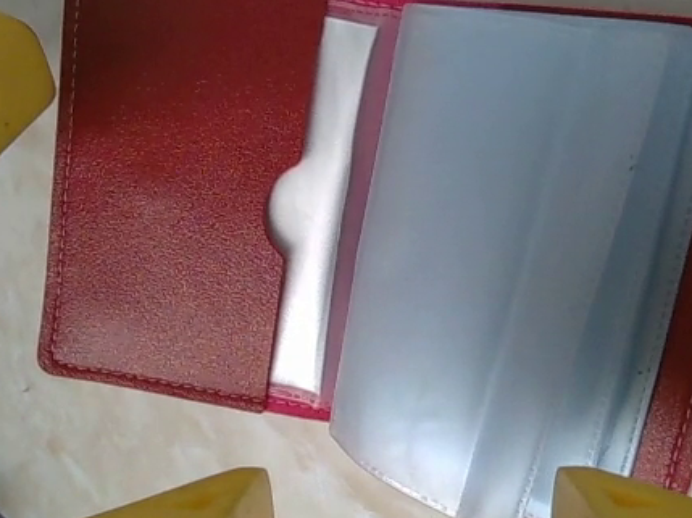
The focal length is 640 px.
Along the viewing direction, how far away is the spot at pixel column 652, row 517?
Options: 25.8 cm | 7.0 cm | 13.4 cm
7.0 cm
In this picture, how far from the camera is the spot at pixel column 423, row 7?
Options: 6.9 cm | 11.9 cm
11.9 cm
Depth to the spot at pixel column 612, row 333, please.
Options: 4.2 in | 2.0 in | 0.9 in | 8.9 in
4.2 in
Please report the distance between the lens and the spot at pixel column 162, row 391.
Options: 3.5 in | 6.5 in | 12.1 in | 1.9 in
6.5 in
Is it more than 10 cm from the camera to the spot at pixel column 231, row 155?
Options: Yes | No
Yes
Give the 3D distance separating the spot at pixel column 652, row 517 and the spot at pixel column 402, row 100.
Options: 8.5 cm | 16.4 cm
8.5 cm
